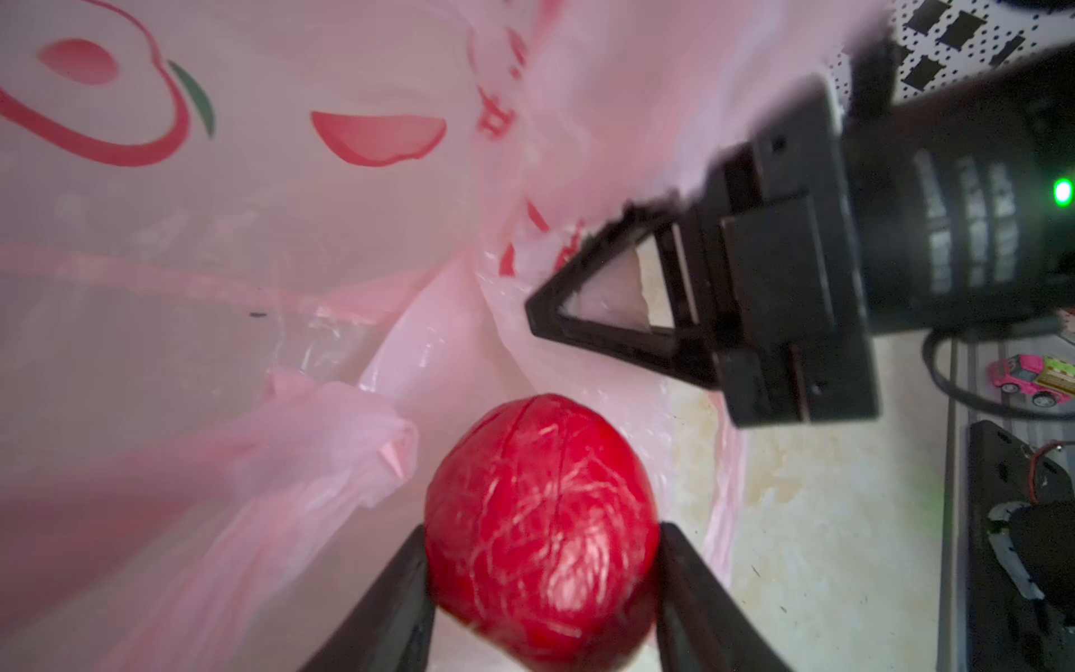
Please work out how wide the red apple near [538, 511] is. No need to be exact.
5 cm
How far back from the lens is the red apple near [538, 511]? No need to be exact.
7 cm
